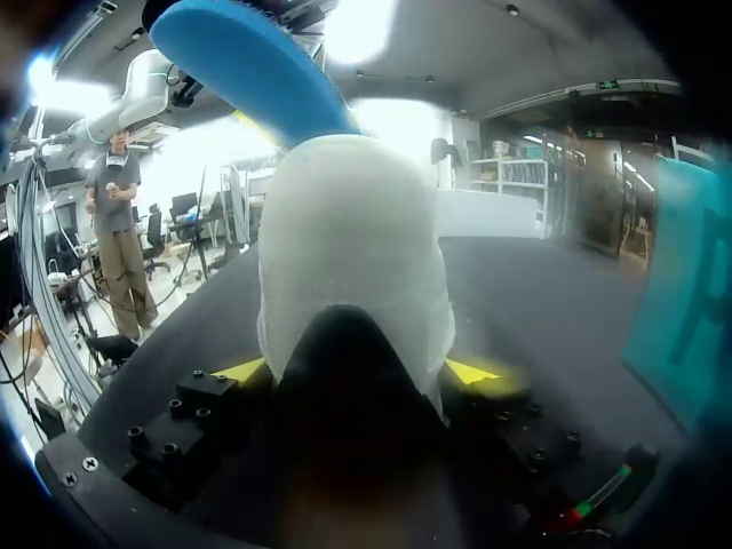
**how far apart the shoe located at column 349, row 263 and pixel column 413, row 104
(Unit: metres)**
Between the shoe located at column 349, row 263 and pixel column 413, row 104, the distance is 5.170 metres.

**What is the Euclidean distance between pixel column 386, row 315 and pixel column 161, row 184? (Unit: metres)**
The actual distance between pixel column 386, row 315 and pixel column 161, row 184 is close to 5.649 metres.

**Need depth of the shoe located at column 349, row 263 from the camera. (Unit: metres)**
The distance from the camera to the shoe located at column 349, row 263 is 0.076 metres.

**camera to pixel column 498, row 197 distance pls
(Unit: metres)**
The depth at pixel column 498, row 197 is 0.445 metres.

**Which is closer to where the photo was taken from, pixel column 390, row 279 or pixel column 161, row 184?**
For pixel column 390, row 279 versus pixel column 161, row 184, closer to the camera is pixel column 390, row 279.

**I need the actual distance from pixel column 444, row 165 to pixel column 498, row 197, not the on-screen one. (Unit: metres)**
The distance of pixel column 444, row 165 from pixel column 498, row 197 is about 4.665 metres.

